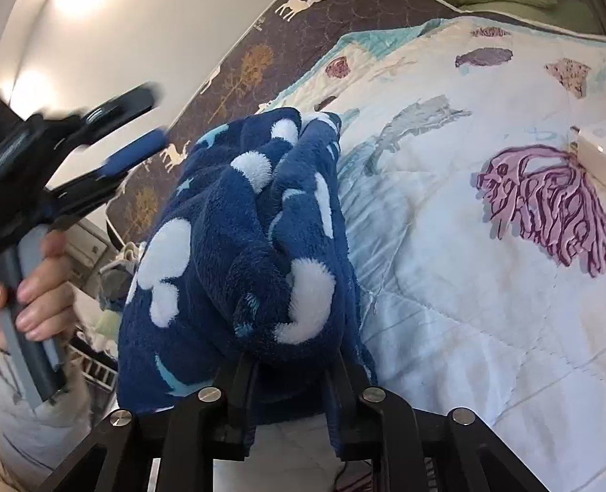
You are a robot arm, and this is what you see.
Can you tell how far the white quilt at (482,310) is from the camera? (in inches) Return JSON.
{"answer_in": 4.5}
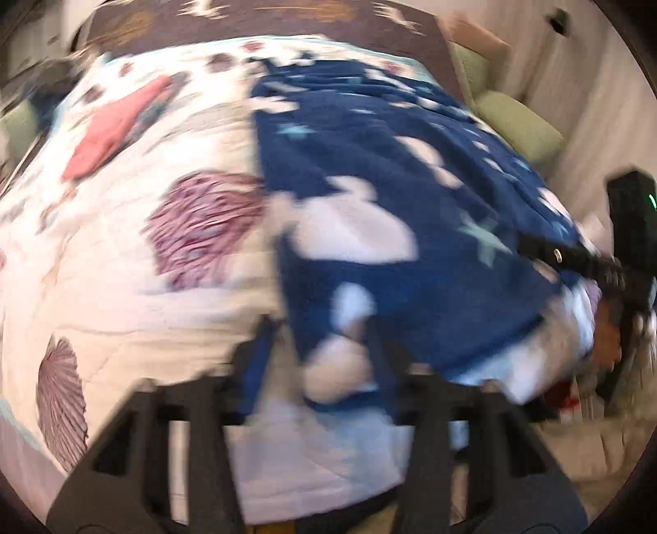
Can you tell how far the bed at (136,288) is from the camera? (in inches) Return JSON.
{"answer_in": 4.8}
